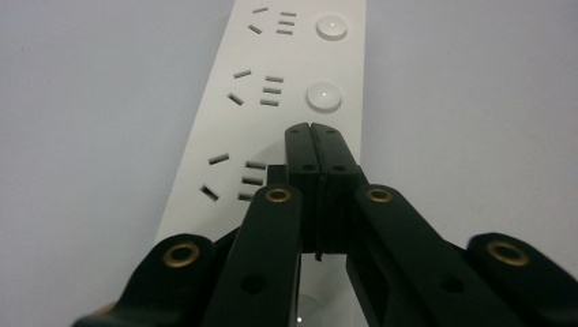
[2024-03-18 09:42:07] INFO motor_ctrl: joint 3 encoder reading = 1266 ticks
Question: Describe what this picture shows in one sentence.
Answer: A black robotic gripper with closed fingers is positioned over a white power strip with sockets and round buttons, lying on a plain pale surface.

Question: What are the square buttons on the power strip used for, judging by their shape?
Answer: The visible buttons are round, not square.

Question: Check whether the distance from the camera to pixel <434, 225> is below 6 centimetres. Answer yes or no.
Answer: No.

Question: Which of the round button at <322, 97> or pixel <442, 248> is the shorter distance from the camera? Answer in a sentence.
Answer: Between the round button at <322, 97> and pixel <442, 248>, the one closer to the camera is pixel <442, 248>.

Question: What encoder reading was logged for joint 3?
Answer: 1266 ticks

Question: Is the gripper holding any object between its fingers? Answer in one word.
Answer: No

